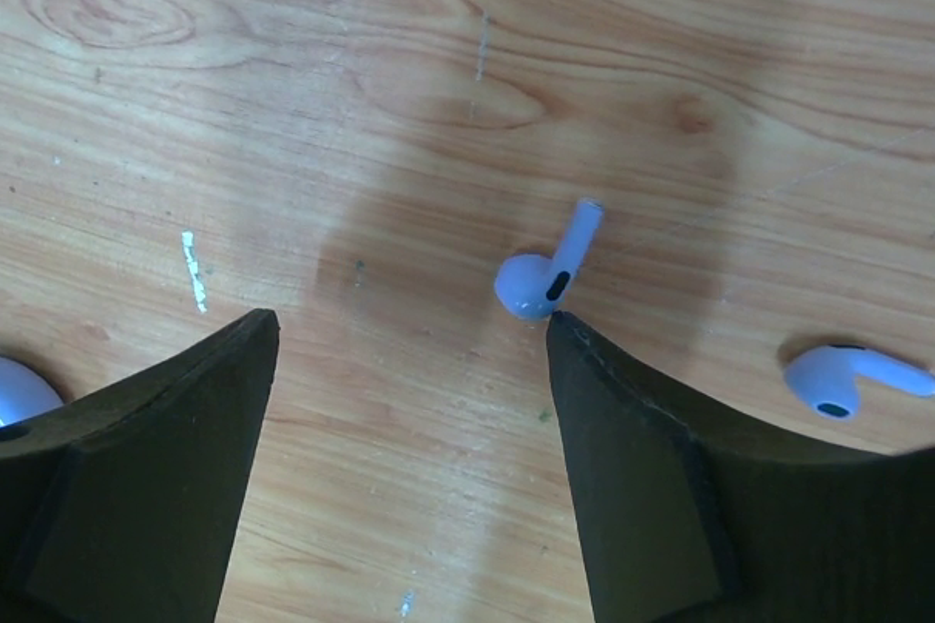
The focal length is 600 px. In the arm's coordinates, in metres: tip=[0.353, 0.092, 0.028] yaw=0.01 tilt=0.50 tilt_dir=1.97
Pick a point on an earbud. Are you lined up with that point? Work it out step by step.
Earbud: at (531, 282)
Where the gripper would land: (422, 302)
Gap right in the picture: about 0.029 m
Gap up in the picture: about 0.012 m
Picture right, in the arm's axes = (cos(yaw), sin(yaw)) = (cos(0.01), sin(0.01)) = (1.000, 0.010)
Picture up, in the arm's axes = (-sin(yaw), cos(yaw)) = (-0.010, 1.000)
Move = gap right * picture right + gap up * picture up = 0.029 * (1.000, 0.010) + 0.012 * (-0.010, 1.000) = (0.029, 0.012) m
Target = tip + move = (0.353, 0.092) + (0.029, 0.012) = (0.382, 0.104) m
Distance to move = sqrt(0.029^2 + 0.012^2) = 0.031 m
Lined up (within 0.02 m)? 0.031 >= 0.02, so no
